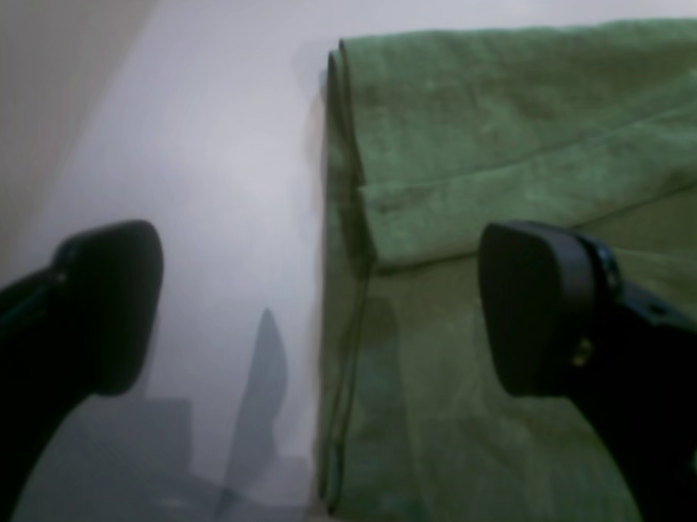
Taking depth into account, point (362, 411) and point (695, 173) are 6.9 in apart.
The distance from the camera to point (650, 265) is 7.2 in.
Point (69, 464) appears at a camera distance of 7.0 in.
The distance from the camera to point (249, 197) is 7.3 in.
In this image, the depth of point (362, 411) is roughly 6.7 in.
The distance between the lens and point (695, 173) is 7.2 in.
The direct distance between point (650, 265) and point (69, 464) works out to 10.7 in.
